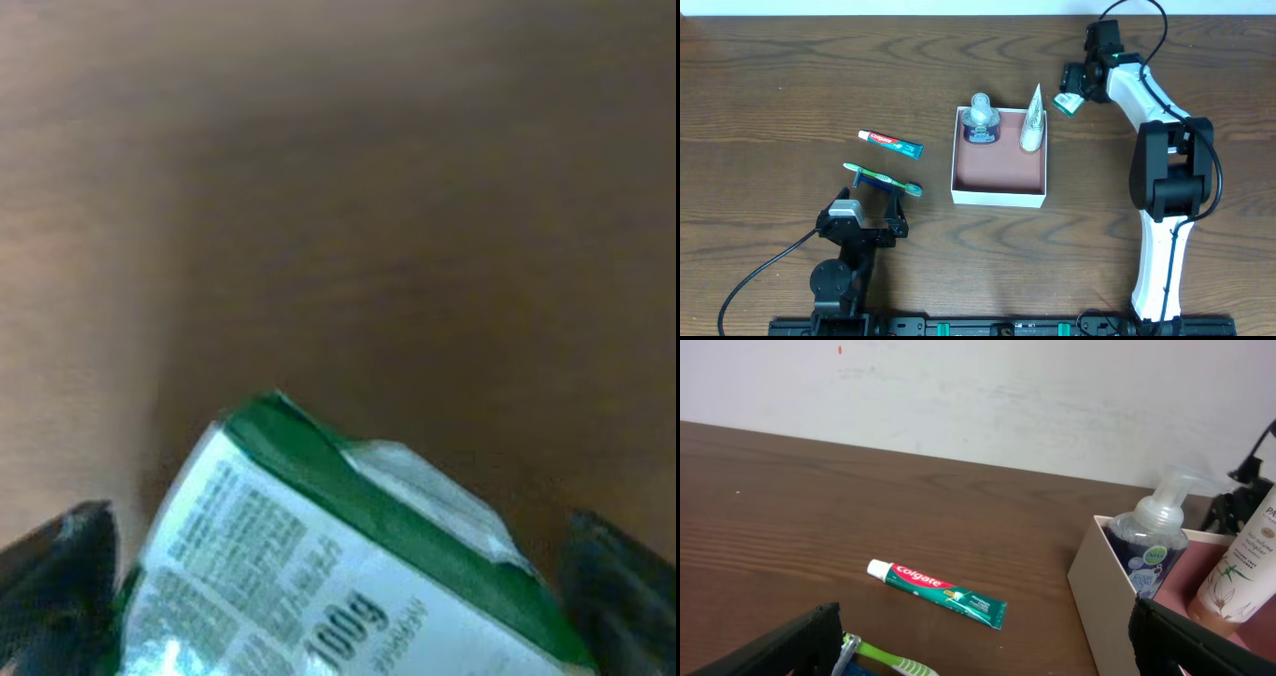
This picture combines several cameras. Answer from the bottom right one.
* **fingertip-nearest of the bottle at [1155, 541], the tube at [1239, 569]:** The bottle
